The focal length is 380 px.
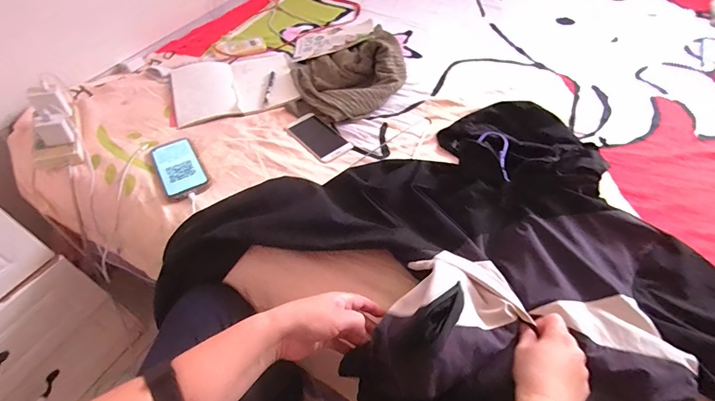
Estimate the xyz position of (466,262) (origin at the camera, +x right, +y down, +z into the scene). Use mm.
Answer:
(147, 83, 513)

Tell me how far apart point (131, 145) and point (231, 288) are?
0.387 meters

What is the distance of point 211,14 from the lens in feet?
3.641

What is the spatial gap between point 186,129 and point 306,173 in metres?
0.297

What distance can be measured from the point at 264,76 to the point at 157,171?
13.62 inches

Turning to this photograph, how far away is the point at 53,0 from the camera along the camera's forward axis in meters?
0.817

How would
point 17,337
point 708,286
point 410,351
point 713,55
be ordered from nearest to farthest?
1. point 410,351
2. point 708,286
3. point 17,337
4. point 713,55

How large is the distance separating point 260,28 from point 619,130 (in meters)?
0.906

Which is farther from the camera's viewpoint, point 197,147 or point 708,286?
point 197,147

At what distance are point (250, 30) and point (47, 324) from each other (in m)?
0.837

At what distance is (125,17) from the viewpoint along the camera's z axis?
97.3 cm

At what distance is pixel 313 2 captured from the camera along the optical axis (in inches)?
44.70

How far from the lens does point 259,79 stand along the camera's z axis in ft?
2.921

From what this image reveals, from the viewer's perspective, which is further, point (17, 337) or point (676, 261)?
point (17, 337)

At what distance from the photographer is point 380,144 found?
74.0 cm

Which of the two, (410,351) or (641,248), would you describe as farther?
(641,248)

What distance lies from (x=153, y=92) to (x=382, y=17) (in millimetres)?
619

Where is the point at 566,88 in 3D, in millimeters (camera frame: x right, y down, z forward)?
(450, -242, 817)

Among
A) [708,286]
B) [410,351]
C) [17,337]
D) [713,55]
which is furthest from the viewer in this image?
[713,55]

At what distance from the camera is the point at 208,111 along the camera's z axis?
2.679ft

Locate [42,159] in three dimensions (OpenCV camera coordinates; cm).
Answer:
(-58.7, -7.6, 70.8)

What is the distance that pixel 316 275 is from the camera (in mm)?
563

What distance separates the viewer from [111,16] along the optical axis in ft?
3.091
